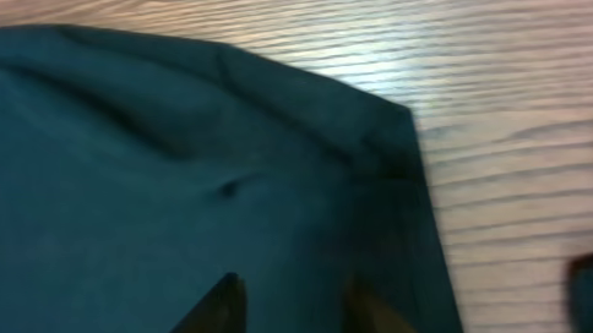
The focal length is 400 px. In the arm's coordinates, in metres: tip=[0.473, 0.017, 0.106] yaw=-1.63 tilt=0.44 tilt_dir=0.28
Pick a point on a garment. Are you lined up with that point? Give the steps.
Garment: pixel (136, 163)
Going straight down, the gripper lands at: (325, 214)
Error right in the picture: about -0.105 m
Error up in the picture: about 0.025 m
Picture right, in the arm's axes = (cos(yaw), sin(yaw)) = (cos(-1.63), sin(-1.63)) = (-0.059, -0.998)
Picture up, in the arm's axes = (-sin(yaw), cos(yaw)) = (0.998, -0.059)
Move = error right * picture right + error up * picture up = -0.105 * (-0.059, -0.998) + 0.025 * (0.998, -0.059) = (0.031, 0.103) m
New position = tip + move = (0.473, 0.017) + (0.031, 0.103) = (0.504, 0.120) m
Distance to move = sqrt(0.031^2 + 0.103^2) = 0.108 m
Lined up (within 0.02 m)? 0.108 >= 0.02, so no
